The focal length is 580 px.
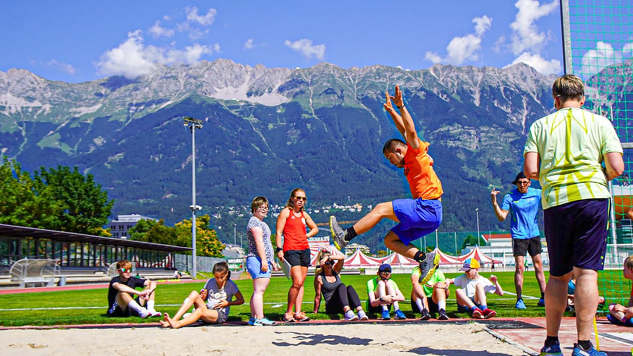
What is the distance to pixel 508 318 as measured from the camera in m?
8.20

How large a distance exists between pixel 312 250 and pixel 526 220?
51482 mm

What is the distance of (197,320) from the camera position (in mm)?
8438

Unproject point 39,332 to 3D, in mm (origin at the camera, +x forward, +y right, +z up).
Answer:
(7270, -3445, -1924)

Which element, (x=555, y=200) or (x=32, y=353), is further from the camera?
(x=32, y=353)

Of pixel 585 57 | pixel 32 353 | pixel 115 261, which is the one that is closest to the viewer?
pixel 32 353

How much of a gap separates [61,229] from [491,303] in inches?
2216

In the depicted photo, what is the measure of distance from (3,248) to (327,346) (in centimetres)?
2992

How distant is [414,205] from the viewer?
629 cm

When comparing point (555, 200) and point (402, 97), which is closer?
point (555, 200)

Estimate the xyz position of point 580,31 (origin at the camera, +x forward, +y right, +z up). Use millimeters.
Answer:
(9555, 4326, 2400)

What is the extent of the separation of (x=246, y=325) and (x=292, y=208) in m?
1.79

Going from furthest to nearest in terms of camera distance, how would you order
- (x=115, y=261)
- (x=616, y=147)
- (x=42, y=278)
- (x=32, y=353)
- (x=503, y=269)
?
(x=503, y=269) → (x=115, y=261) → (x=42, y=278) → (x=32, y=353) → (x=616, y=147)

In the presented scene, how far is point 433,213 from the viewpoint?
6.32m

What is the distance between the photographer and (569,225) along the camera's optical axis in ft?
15.1

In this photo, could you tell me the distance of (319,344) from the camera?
20.1ft

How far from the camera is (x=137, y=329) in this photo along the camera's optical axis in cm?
760

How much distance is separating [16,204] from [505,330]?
159ft

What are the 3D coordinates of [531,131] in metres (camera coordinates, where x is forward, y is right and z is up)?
(4.88, 1.79, 0.39)

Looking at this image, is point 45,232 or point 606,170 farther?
point 45,232

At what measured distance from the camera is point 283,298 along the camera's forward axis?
14766 mm

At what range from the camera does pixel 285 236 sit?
866 centimetres

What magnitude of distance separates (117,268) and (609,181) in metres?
7.48
